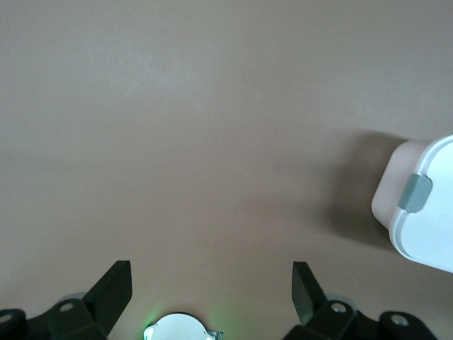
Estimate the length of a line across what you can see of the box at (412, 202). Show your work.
Physical size ≈ 22.8 cm
Opposite edges: (412, 141), (412, 260)
Apparent size = 260 - 141 = 119 px
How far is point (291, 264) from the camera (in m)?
0.669
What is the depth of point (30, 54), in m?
0.578
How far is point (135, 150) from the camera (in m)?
0.618
